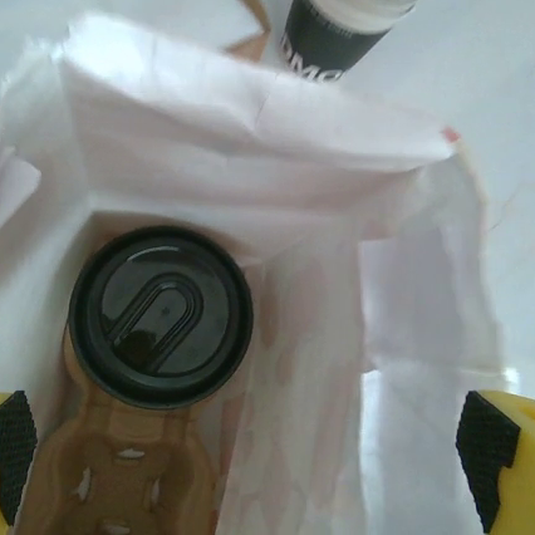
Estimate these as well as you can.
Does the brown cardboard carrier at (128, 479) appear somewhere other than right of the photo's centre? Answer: Yes
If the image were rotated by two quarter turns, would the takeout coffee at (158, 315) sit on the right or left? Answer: Right
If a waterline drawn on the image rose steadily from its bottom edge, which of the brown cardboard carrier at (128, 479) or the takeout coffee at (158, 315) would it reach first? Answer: The brown cardboard carrier
